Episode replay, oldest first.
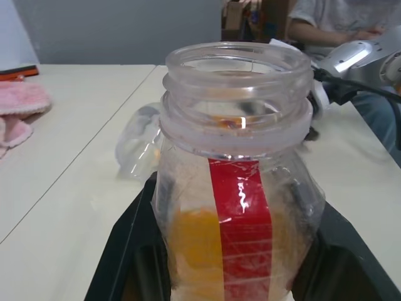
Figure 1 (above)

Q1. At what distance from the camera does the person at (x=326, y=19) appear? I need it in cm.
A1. Roughly 94.7 centimeters.

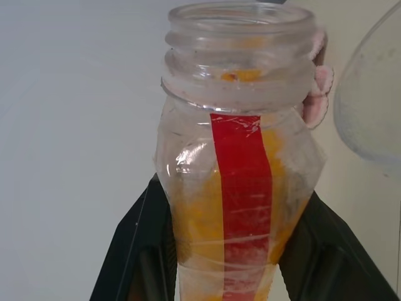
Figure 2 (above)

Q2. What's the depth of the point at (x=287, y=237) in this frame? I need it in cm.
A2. Roughly 6.6 centimeters.

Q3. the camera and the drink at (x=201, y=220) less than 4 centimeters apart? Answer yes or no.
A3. No.

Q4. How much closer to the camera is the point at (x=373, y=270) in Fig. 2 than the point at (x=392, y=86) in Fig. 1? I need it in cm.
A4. 21.6 centimeters.

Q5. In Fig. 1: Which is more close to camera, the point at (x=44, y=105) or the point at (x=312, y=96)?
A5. The point at (x=312, y=96).

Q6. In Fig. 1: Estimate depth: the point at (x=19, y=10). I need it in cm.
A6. Roughly 69.2 centimeters.

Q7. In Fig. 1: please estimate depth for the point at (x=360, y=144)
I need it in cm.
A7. Roughly 31.0 centimeters.

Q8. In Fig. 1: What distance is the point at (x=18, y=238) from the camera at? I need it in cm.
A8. Roughly 22.1 centimeters.

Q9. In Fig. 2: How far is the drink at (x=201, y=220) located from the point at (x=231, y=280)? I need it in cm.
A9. Roughly 2.5 centimeters.

